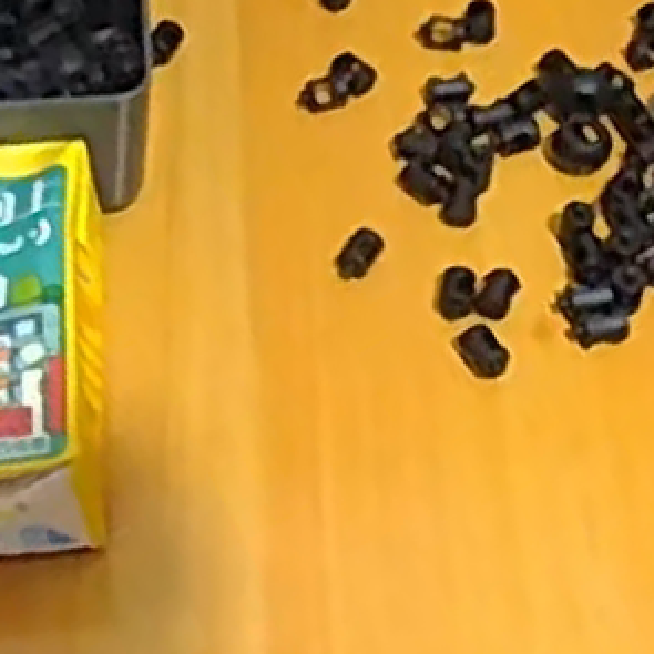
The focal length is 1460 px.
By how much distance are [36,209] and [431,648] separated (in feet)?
0.494

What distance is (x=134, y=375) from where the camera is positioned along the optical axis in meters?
0.397

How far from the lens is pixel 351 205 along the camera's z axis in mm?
435

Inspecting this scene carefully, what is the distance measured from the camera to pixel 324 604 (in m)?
0.357

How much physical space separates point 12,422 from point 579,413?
0.150m

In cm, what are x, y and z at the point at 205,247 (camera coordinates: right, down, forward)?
(-3.5, -2.3, 42.6)

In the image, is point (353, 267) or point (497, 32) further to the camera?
point (497, 32)

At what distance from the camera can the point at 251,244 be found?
1.403 ft

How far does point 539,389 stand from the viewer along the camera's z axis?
15.58 inches

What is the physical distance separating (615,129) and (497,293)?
0.245ft

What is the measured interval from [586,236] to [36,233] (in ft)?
0.509

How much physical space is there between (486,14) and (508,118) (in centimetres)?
4.9

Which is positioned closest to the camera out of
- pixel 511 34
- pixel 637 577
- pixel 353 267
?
pixel 637 577

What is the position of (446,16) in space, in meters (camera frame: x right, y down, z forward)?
(0.039, -0.102, 0.481)

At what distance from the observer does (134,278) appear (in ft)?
1.373

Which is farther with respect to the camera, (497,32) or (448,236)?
(497,32)

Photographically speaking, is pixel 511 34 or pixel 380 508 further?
pixel 511 34

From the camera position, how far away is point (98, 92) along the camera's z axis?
39.3 centimetres

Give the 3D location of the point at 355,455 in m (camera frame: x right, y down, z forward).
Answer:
(0.008, 0.034, 0.383)

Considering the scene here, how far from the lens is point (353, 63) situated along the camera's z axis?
466mm

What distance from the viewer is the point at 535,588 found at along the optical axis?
361mm

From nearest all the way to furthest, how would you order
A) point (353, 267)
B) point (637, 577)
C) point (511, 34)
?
point (637, 577)
point (353, 267)
point (511, 34)

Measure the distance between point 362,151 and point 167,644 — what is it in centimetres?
17.0
